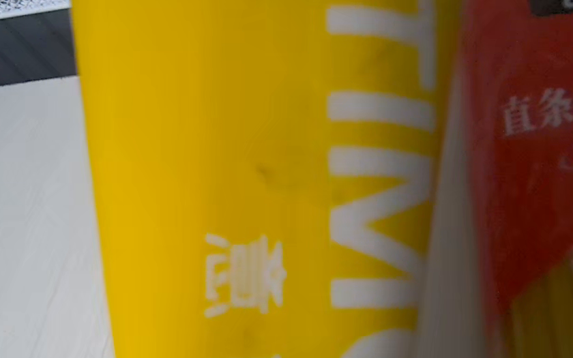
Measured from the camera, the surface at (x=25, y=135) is 25 cm away.
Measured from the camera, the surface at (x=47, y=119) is 25 cm away.
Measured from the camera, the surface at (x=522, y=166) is 13 cm away.
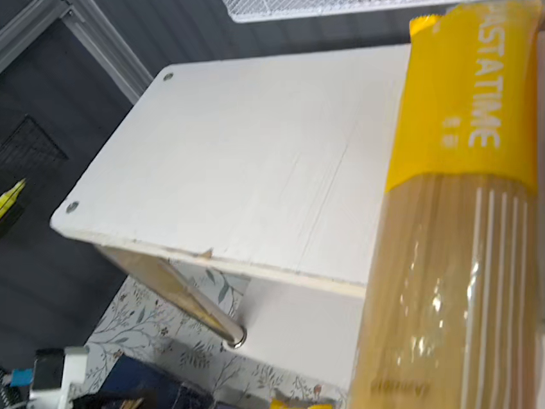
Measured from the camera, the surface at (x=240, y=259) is 28 cm away.
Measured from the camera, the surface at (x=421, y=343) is 16 cm away.
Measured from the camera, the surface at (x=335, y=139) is 31 cm away.
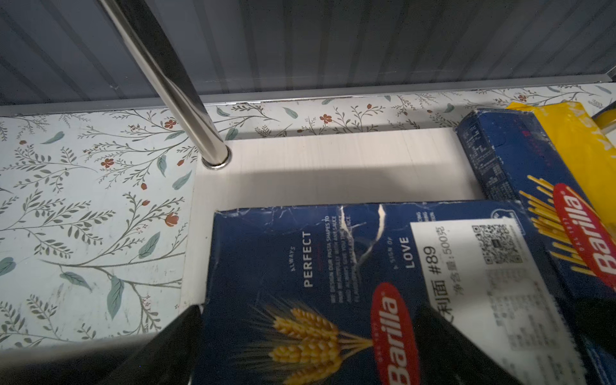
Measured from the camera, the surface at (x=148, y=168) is 29 cm away.
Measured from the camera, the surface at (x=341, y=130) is 34 cm away.
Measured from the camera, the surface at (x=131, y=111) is 33 cm away.
